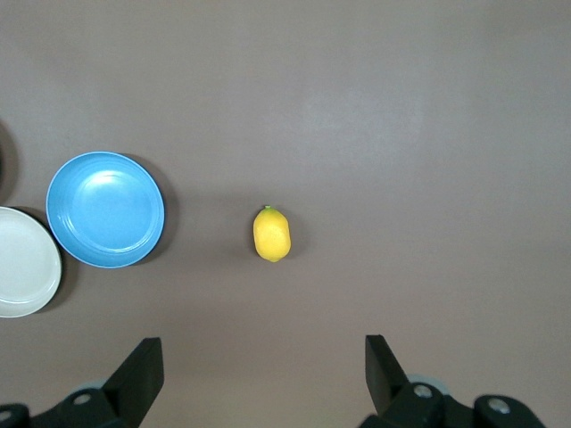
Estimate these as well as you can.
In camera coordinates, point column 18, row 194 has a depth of 59.9 centimeters.
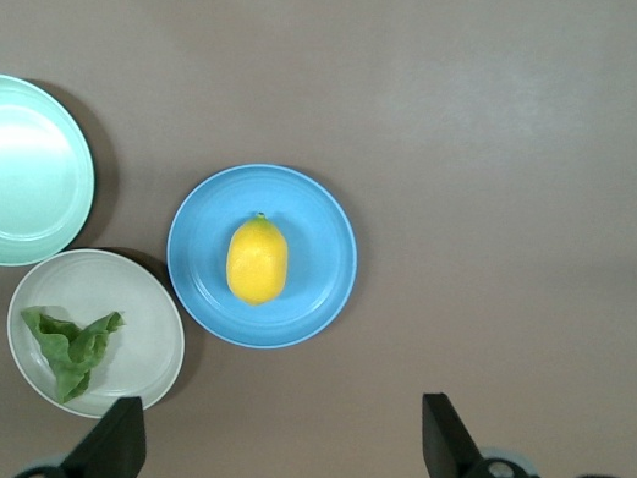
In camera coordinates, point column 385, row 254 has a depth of 51.8 centimeters.
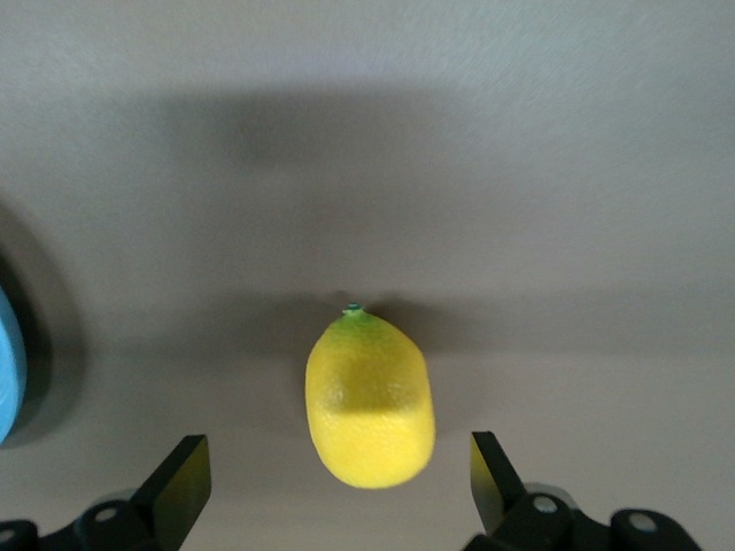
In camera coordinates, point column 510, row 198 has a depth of 20.4 centimeters.
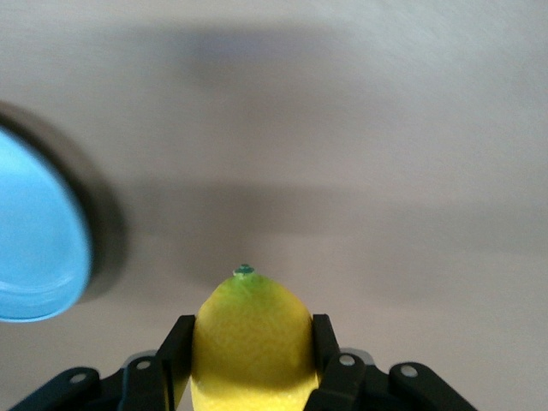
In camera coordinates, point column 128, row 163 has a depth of 25.2 centimeters.
